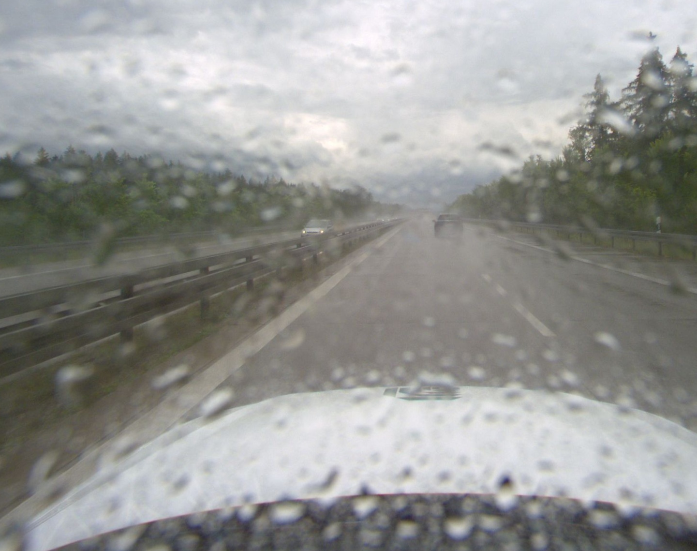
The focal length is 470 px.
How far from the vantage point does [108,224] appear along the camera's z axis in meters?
31.8

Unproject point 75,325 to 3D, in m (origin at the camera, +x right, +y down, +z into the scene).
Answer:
(-2.42, 0.40, 4.77)

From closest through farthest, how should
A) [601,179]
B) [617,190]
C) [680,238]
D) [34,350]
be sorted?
[34,350], [680,238], [617,190], [601,179]

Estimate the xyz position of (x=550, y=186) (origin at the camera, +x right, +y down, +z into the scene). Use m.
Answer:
(17.92, -7.79, 38.75)

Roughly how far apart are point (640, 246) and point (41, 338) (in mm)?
17037

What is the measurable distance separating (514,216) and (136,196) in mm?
29649

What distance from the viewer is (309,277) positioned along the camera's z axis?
12143 millimetres

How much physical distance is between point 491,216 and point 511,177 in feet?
12.9

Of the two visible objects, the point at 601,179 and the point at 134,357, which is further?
the point at 601,179

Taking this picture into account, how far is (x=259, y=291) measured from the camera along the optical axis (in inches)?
408

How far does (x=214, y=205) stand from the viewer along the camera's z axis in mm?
44549

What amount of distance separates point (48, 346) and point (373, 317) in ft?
13.1

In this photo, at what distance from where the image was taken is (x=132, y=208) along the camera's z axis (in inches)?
1366

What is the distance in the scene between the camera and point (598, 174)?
27.1 m

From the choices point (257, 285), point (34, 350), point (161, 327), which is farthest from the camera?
point (257, 285)

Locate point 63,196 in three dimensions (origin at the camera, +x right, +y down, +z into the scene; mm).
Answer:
(-15177, -4495, 27633)

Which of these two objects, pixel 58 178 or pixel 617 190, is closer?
pixel 617 190

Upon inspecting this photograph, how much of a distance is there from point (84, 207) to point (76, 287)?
28.0 metres

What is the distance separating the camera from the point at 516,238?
39800 mm

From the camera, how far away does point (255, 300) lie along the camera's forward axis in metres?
9.25

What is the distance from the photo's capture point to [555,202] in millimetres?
36103

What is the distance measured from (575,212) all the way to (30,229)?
32843 mm

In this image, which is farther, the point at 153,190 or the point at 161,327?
the point at 153,190
